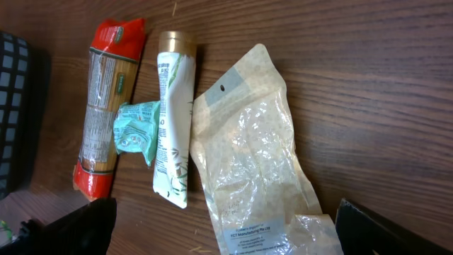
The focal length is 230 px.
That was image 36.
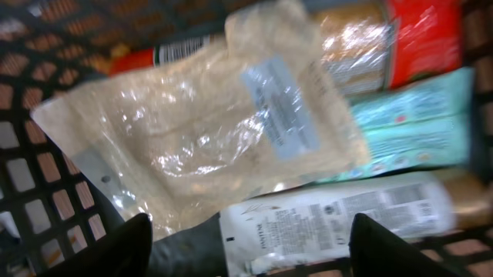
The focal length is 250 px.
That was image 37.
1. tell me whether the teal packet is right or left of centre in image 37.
Right.
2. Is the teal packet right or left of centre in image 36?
Left.
